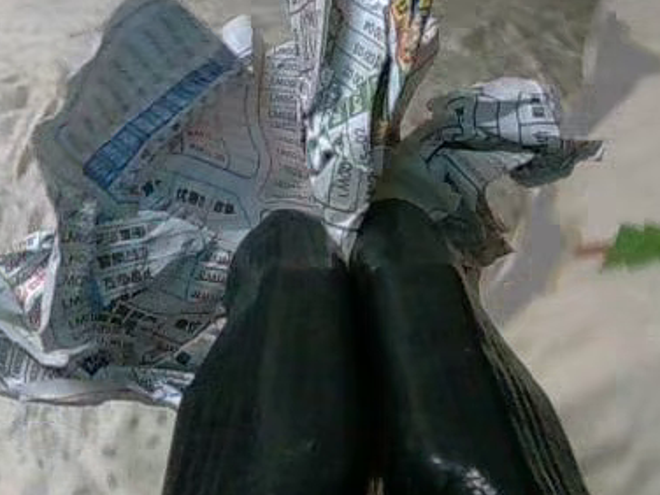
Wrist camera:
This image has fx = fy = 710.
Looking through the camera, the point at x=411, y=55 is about 10 cm away.
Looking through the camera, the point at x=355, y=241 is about 9 cm away.
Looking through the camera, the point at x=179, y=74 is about 10 cm away.
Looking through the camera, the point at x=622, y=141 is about 41 cm away.
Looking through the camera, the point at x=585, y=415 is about 29 cm away.
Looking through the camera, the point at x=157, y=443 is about 36 cm away.
